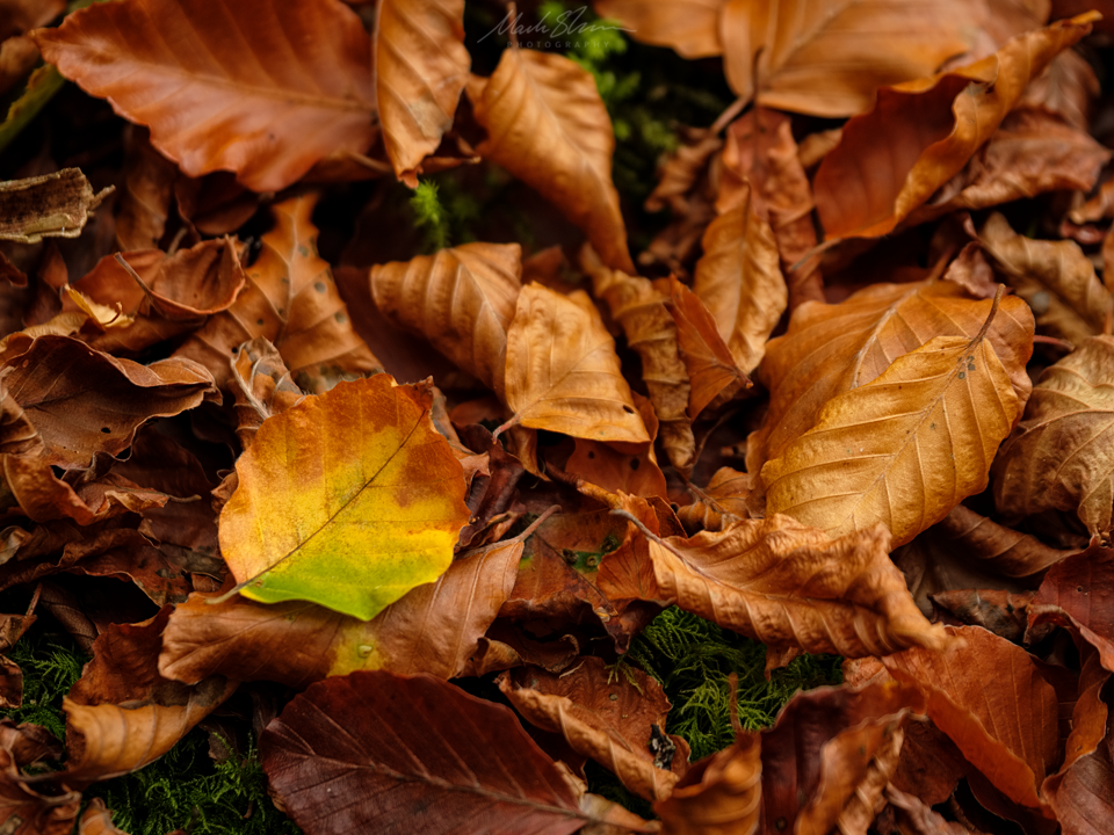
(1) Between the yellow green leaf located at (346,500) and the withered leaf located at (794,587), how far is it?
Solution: A string stretched from the withered leaf located at (794,587) to the yellow green leaf located at (346,500) would measure 9.3 cm.
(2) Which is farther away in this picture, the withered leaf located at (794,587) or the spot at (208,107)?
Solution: Comparing how far the withered leaf located at (794,587) and the spot at (208,107) are from the camera, the farther is the spot at (208,107).
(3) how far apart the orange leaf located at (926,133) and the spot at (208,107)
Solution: From the orange leaf located at (926,133) to the spot at (208,107) it is 18.1 cm.
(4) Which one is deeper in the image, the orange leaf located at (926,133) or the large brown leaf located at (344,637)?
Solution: Given the large brown leaf located at (344,637) and the orange leaf located at (926,133), the farther one from the lens is the orange leaf.
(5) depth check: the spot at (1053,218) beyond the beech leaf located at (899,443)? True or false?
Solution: True.
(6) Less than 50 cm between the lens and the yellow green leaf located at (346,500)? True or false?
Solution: True.
